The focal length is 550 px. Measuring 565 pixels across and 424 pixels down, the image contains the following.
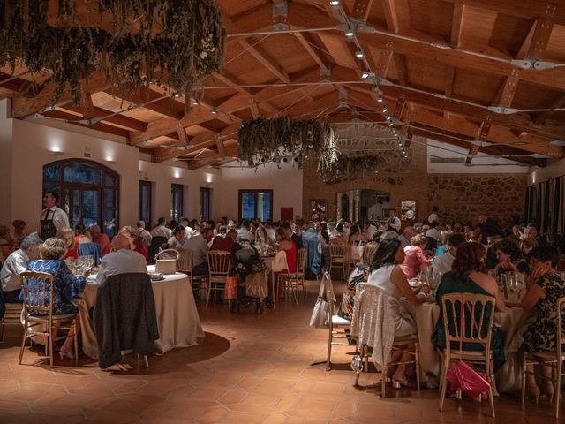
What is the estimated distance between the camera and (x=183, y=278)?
5695 millimetres

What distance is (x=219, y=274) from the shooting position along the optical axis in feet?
26.6

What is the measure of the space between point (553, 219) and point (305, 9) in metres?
7.35

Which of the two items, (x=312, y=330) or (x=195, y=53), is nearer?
(x=195, y=53)

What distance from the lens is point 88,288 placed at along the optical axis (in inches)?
207

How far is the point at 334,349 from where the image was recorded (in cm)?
583

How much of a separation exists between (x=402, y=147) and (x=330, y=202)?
11.1 ft

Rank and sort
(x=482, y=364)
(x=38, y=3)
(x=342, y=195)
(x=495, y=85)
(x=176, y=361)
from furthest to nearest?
(x=342, y=195) → (x=495, y=85) → (x=176, y=361) → (x=482, y=364) → (x=38, y=3)

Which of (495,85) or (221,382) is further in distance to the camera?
(495,85)

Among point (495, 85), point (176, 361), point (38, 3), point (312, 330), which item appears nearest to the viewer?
point (38, 3)

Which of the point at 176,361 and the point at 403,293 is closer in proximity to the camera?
the point at 403,293

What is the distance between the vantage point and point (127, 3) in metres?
3.30

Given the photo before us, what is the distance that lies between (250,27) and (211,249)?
133 inches

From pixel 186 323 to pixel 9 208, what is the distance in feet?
16.6

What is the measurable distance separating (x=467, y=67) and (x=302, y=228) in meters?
6.81

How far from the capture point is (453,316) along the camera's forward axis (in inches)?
159

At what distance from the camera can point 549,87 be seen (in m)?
8.22

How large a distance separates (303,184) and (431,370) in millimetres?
15345

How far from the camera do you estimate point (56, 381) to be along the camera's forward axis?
4.63 metres

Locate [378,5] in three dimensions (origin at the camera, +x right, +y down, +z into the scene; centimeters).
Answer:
(131, -282, 750)

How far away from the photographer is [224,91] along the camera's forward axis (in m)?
12.7

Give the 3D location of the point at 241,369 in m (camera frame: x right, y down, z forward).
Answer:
(-0.38, 1.44, 5.02)

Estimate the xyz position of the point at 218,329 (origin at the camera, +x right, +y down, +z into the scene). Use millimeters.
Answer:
(-782, 1430, 6699)
